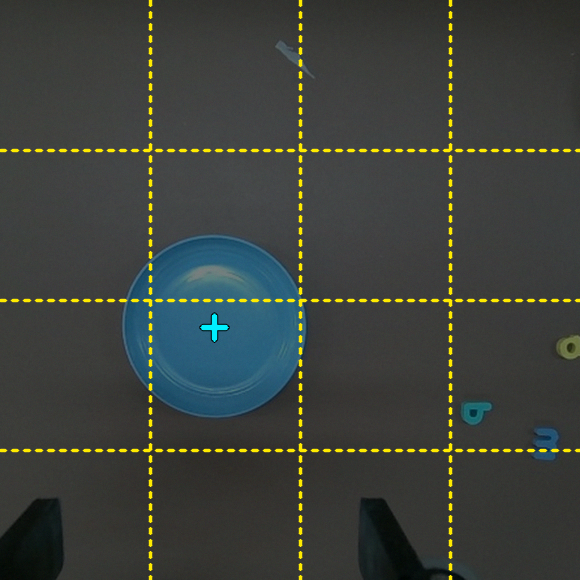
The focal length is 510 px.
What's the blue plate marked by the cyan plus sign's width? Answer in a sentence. I'd put it at 0.200 metres.
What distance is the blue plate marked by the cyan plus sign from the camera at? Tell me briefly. About 0.561 metres.
